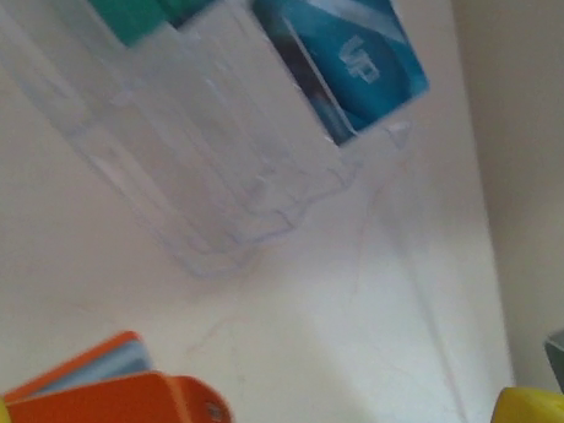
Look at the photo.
**Which of the two, pixel (493, 130) or the teal-blue credit card at (346, 44), is further from the camera?
1. the teal-blue credit card at (346, 44) 2. pixel (493, 130)**
2.

**Which is the far one, pixel (123, 304) or pixel (493, 357)?
1. pixel (493, 357) 2. pixel (123, 304)**
1.

**What's the 3D distance pixel (493, 357) to the teal-blue credit card at (346, 44)?
1. 46.0 cm 2. 73.0 cm**
1.

**Pixel (464, 179) or pixel (239, 356), farther from camera?
1. pixel (239, 356) 2. pixel (464, 179)**
2.

